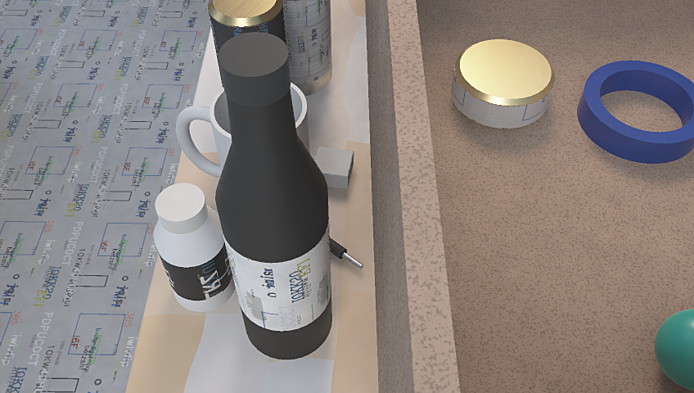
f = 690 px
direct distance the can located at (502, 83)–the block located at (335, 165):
16 centimetres
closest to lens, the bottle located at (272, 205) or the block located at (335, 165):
The bottle
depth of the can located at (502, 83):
57 centimetres
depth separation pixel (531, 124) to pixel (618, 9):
10 centimetres
